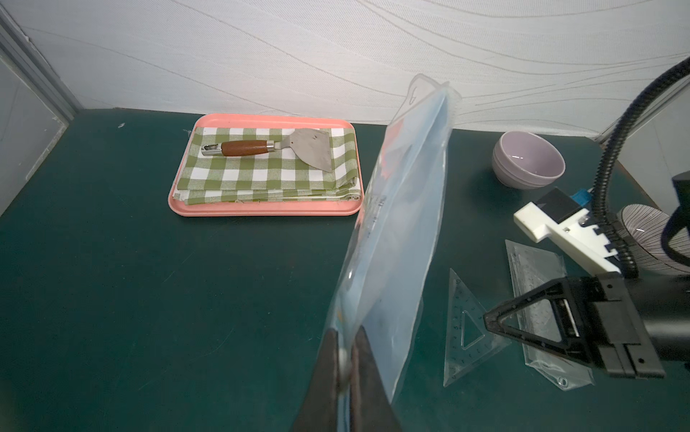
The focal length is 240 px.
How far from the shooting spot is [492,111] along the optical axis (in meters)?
0.535

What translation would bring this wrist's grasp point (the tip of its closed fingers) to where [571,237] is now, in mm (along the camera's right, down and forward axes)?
(195, -27, 109)

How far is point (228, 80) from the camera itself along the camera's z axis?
450 millimetres

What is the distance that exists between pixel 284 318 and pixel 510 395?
0.284 metres

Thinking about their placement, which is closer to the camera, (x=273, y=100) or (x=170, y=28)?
(x=170, y=28)

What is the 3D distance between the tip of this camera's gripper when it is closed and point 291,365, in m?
0.228

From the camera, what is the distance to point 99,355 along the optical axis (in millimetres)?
267

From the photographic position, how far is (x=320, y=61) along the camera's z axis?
0.437 meters

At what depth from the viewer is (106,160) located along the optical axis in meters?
0.405

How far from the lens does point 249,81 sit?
0.454m

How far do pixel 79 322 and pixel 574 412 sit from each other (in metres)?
0.587

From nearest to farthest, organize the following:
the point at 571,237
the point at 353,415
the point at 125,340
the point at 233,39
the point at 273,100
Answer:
the point at 353,415 → the point at 571,237 → the point at 125,340 → the point at 233,39 → the point at 273,100

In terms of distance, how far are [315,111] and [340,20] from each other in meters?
0.158

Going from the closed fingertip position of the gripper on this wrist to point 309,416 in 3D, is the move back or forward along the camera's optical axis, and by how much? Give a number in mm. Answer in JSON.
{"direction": "back", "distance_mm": 36}

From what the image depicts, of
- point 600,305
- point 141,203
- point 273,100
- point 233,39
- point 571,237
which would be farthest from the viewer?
point 273,100

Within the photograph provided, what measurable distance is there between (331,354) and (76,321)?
0.376 metres

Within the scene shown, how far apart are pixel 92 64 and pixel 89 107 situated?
9.7 cm

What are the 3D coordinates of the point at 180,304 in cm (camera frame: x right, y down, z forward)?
(-20.1, 11.2, 30.2)

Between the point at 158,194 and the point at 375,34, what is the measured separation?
1.415 ft

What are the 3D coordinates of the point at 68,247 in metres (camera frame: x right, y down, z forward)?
(-0.367, 0.049, 0.325)

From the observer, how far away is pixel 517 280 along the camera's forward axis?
36.4 centimetres

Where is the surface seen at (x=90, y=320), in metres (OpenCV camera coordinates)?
(-0.295, 0.123, 0.284)

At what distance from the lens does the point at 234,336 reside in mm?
290

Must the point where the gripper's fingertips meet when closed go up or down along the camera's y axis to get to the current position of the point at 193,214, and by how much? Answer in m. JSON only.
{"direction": "up", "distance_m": 0.042}

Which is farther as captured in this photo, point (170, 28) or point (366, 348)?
point (170, 28)

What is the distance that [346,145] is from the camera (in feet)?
1.479

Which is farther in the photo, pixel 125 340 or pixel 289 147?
pixel 289 147
